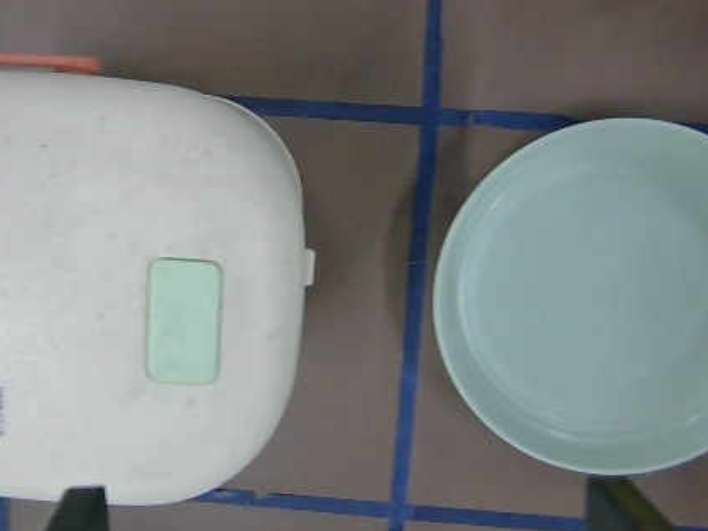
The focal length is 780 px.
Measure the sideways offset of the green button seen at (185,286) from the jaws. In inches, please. left by 1.9 inches
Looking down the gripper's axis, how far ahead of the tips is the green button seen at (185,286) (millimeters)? 117 millimeters
